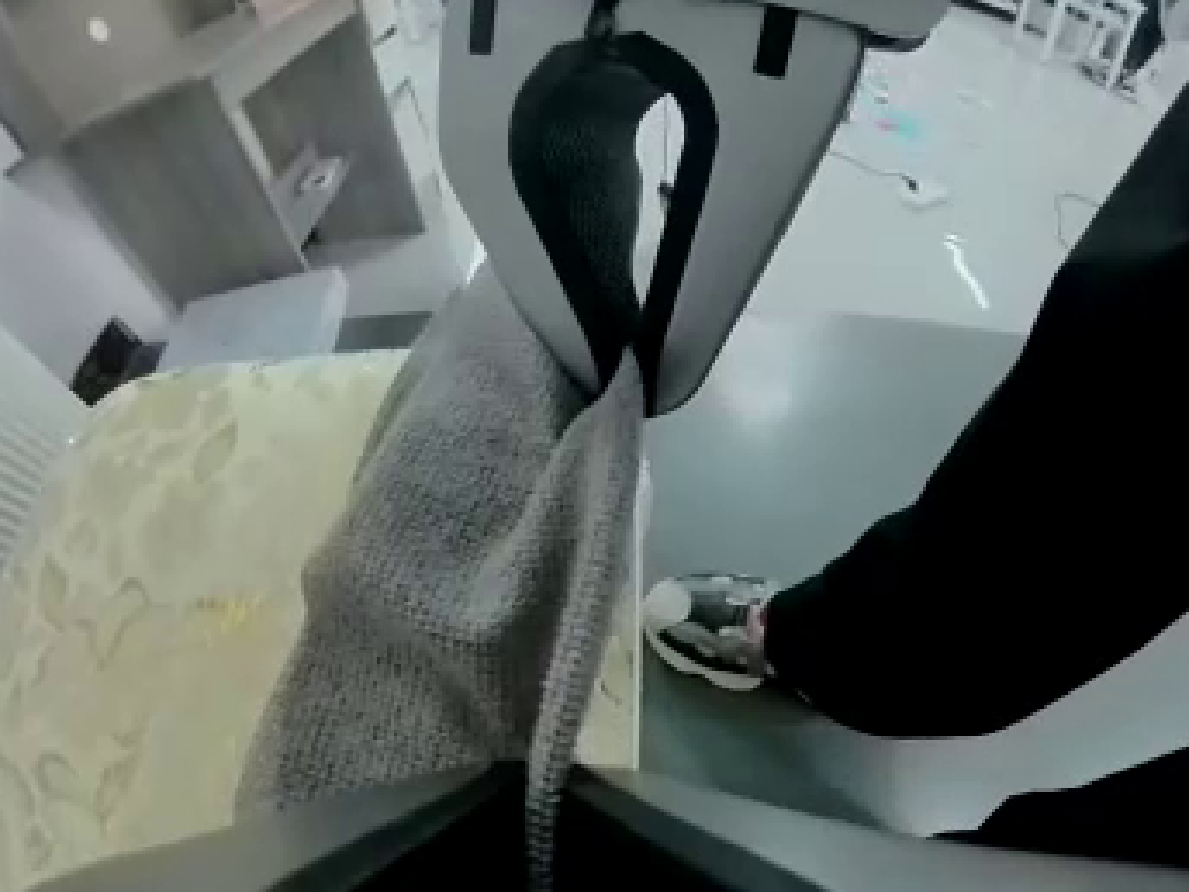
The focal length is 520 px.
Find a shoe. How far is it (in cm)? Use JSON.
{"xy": [696, 620], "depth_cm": 50.6}
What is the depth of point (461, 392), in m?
0.151
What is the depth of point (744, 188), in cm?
9.8
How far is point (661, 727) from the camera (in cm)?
52.8
